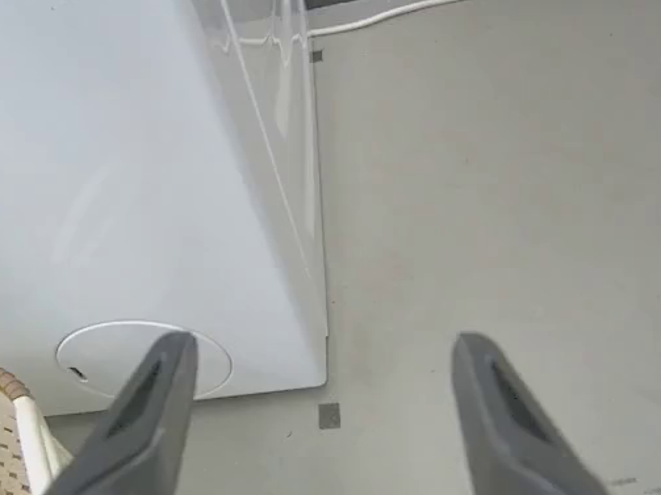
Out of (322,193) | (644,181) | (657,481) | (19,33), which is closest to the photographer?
(19,33)

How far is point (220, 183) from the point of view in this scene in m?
0.291

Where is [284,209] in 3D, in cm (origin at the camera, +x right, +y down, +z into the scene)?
(-2.7, -2.1, 35.9)

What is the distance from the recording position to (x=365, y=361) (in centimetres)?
49.8

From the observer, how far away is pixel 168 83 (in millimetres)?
251

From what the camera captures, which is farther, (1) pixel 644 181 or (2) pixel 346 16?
(2) pixel 346 16

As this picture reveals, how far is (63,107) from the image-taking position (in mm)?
256

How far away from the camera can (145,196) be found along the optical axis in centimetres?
29.6

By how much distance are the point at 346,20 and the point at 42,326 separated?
1.821ft

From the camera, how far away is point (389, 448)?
45.0 centimetres

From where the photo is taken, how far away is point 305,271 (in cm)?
39.1

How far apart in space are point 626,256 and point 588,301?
0.053 meters

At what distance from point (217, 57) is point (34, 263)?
0.153 metres

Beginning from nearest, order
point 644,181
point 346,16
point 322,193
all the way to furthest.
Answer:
1. point 644,181
2. point 322,193
3. point 346,16

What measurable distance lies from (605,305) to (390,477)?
21.1cm

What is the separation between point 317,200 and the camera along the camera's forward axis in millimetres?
575

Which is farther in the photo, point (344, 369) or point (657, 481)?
point (344, 369)

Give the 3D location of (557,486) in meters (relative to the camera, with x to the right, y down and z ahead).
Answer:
(0.028, 0.030, 0.078)

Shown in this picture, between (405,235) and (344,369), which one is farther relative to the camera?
(405,235)

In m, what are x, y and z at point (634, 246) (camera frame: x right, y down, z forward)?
(0.240, -0.001, 0.524)

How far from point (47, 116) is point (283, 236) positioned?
0.430ft

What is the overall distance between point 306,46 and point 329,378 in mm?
390

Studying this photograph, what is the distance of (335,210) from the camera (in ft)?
1.994
